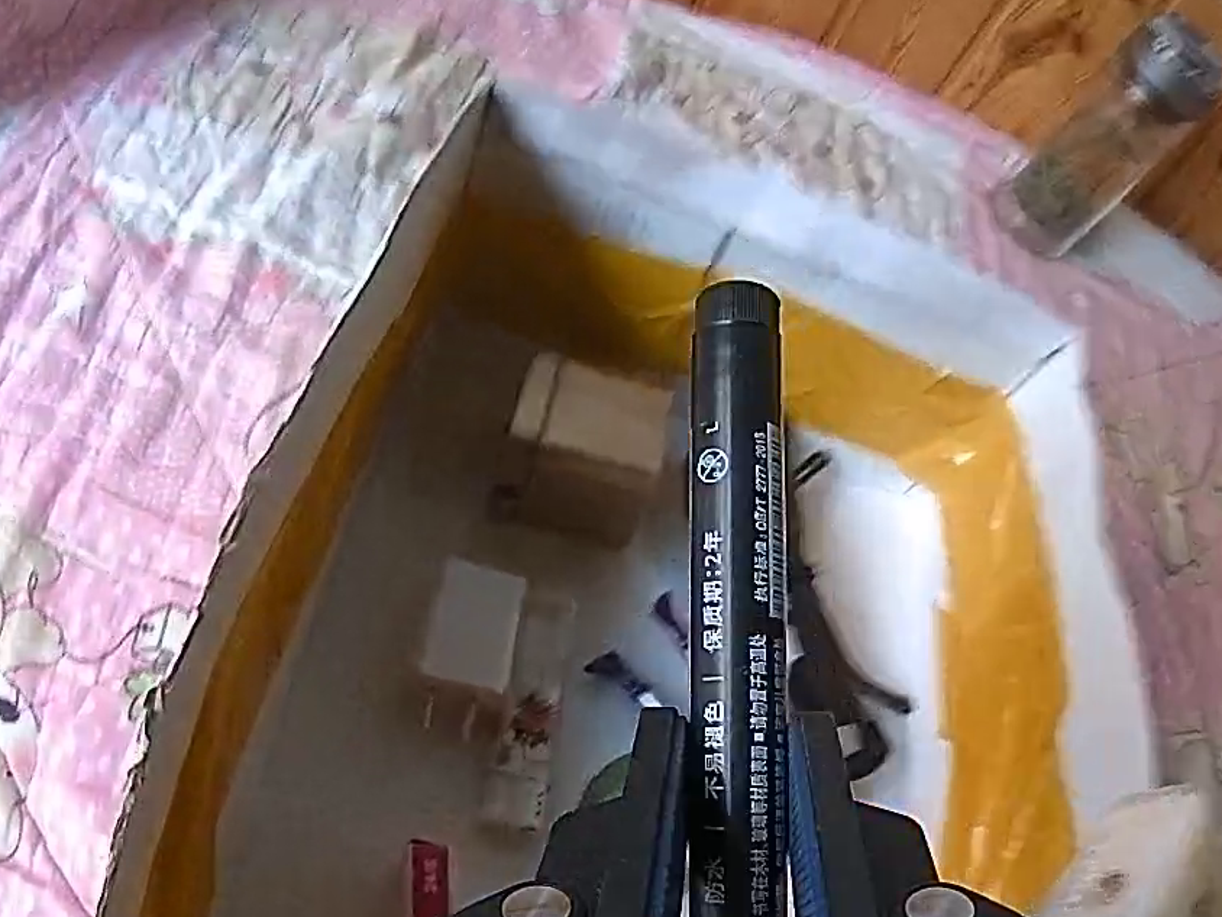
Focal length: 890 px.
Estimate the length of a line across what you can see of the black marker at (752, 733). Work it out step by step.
True span ≈ 1.2 cm
Endpoints: (694, 733), (785, 733)
Span in pixels = 785 - 694 = 91 px
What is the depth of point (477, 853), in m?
0.249
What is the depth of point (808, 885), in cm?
9.0
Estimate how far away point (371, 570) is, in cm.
27.7
